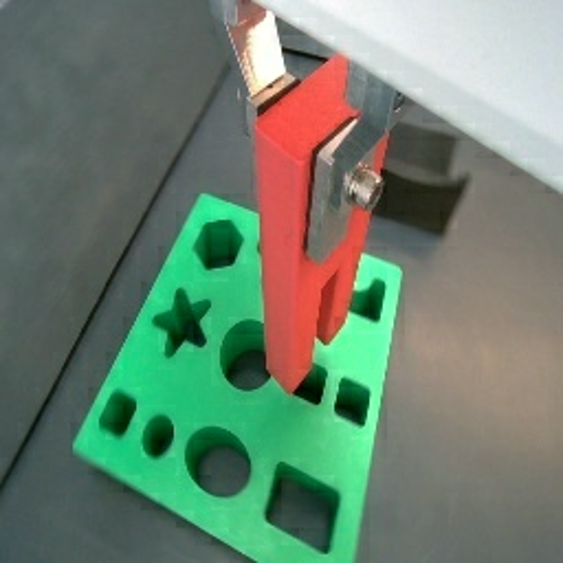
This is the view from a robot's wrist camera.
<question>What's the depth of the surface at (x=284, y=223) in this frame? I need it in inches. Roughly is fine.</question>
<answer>5 in.</answer>
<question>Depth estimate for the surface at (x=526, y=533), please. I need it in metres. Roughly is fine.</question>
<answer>0.29 m.</answer>
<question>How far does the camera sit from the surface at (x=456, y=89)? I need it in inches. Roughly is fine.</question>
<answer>3 in.</answer>
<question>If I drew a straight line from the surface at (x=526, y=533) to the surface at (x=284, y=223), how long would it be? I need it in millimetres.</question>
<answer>316 mm.</answer>
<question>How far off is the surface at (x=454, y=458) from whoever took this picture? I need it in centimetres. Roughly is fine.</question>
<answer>32 cm.</answer>
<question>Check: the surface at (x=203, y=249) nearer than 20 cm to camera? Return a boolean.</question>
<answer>False</answer>
